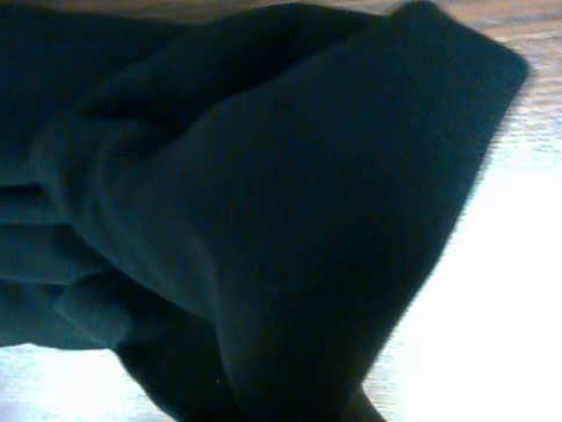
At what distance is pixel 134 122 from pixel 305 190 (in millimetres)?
75

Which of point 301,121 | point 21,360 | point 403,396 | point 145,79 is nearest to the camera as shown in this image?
point 301,121

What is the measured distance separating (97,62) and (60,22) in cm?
2.2

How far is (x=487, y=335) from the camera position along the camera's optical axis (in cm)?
16.2

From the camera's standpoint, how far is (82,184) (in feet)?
0.50

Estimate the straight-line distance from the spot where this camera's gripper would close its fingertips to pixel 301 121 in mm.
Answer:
72

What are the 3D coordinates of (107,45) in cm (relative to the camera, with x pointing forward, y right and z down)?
(15.0, -6.9, -6.6)

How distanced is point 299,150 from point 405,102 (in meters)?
0.04

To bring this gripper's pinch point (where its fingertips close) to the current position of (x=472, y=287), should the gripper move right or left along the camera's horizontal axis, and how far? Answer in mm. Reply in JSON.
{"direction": "right", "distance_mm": 79}

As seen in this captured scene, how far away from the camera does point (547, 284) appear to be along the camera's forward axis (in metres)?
0.15

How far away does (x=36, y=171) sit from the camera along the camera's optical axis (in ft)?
0.53

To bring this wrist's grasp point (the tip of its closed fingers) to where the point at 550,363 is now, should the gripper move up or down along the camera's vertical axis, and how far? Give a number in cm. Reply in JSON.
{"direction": "down", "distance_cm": 3.1}

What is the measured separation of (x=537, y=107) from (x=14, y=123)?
0.21 m

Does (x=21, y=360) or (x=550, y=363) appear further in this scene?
(x=21, y=360)

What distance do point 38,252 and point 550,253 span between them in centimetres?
22.2

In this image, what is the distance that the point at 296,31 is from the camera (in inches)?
5.34

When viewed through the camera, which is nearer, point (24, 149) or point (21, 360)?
point (24, 149)

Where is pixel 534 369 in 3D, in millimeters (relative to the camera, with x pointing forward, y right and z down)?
(163, 110, 69)

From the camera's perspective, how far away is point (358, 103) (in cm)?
12.5

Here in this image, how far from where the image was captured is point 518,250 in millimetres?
149

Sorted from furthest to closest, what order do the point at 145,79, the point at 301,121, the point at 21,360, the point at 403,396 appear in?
the point at 21,360 → the point at 403,396 → the point at 145,79 → the point at 301,121

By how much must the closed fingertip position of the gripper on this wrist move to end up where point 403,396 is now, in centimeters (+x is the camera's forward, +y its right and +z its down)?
(8.4, 5.7, 5.3)

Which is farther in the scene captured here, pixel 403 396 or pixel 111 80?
pixel 403 396

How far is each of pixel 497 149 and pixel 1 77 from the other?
20.3cm

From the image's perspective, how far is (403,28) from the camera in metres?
0.12

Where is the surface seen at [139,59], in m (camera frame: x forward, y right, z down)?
(0.148, -0.055, -0.059)

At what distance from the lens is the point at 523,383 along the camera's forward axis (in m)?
0.17
